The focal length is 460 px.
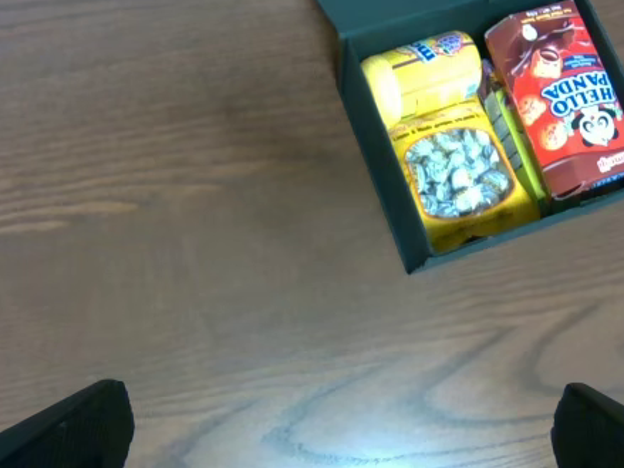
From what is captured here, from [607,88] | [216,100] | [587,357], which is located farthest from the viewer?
[216,100]

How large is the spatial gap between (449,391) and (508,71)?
259mm

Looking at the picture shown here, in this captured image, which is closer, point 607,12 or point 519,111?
point 519,111

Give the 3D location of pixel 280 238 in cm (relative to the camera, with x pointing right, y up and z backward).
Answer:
(-2.6, -0.4, -40.0)

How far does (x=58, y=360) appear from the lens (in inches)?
15.14

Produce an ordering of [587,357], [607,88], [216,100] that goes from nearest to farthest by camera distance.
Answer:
[607,88], [587,357], [216,100]

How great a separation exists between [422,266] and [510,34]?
0.626 ft

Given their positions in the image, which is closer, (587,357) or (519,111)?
(519,111)

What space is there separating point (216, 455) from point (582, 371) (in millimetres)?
308

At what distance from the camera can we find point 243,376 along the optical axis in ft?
1.237

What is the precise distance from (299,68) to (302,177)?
0.105m

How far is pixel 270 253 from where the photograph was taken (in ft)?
1.305

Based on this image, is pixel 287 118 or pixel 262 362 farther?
pixel 287 118

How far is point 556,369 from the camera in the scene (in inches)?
14.60

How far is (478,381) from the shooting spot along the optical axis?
37.1 centimetres

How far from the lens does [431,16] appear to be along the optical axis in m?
0.356

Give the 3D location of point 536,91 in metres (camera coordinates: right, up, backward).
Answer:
(0.168, 0.106, -0.337)

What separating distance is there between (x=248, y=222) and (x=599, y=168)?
27.8cm

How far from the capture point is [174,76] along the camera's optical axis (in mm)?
435

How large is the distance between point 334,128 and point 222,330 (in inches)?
7.95

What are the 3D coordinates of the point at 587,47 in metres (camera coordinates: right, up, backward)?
(0.210, 0.142, -0.340)

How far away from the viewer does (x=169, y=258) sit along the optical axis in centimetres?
39.9

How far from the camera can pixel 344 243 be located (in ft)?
1.305
